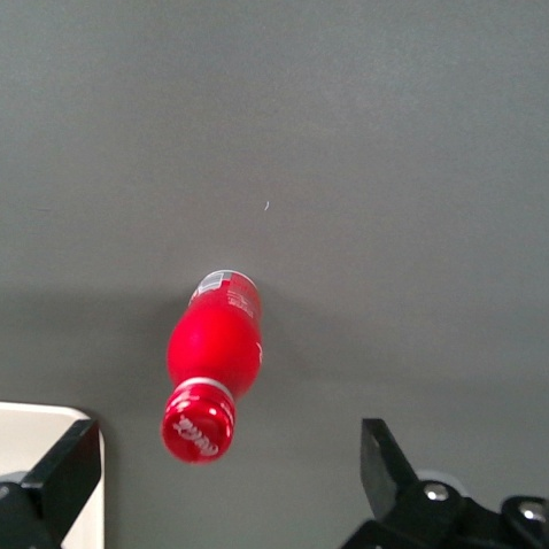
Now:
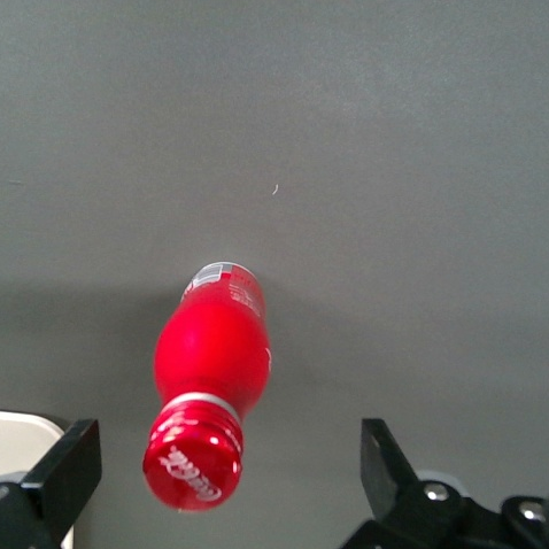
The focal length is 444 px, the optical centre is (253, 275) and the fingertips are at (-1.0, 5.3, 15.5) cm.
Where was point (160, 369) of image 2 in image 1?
[172, 361]
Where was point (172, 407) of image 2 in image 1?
[181, 388]
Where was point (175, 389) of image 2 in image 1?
[183, 375]
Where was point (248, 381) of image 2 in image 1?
[242, 370]
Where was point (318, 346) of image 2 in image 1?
[312, 342]
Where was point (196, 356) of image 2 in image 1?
[200, 350]
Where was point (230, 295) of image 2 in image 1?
[227, 300]
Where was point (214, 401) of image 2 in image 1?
[213, 384]
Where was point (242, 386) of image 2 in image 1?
[236, 374]
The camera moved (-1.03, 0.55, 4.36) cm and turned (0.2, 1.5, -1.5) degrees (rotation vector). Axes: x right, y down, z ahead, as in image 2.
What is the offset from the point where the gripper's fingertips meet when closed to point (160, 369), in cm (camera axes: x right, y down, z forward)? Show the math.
Match in image 1: (172, 361)
Lens distortion: small
Without the rotation = (172, 361) rotated by (-0.2, -1.5, 1.5) degrees = (158, 361)
Shift in y = 361 − 369 = -8 px, too small to triangulate
Depth by eye ≈ 17.0 cm
Right of the camera = (x − centre x) × depth / focal length = (160 − 253) × 17.0 / 444 = -3.6 cm
Down from the camera = (y − centre y) × depth / focal length = (369 − 275) × 17.0 / 444 = 3.6 cm
Offset = (right, down, depth) − fingertips = (-3.6, 3.6, 17.0) − (-1.0, 5.3, 15.5) = (-2.6, -1.7, 1.5) cm
Between the fingers? no
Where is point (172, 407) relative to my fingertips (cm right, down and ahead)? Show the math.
Match in image 1: (181, 388)
Lens distortion: small
Without the rotation = (181, 388) rotated by (-0.2, -1.5, 1.5) degrees = (166, 388)
Shift in y = 388 − 407 = -19 px
Pixels from centre = 388 − 275 = 113 px
Depth = (focal length × move down − pixels from centre × move ahead) / shift = (444 × 0.55 − 113 × 4.36) / (-19) = (244.2 − 492.68) / (-19) = -248.48 / (-19) = 13.1 cm
Right of the camera = (x − centre x) × depth / focal length = (172 − 253) × 13.1 / 444 = -2.4 cm
Down from the camera = (y − centre y) × depth / focal length = (407 − 275) × 13.1 / 444 = 3.9 cm
Offset = (right, down, depth) − fingertips = (-2.4, 3.9, 13.1) − (-1.0, 5.3, 15.5) = (-1.4, -1.4, -2.4) cm
Between the fingers? maybe
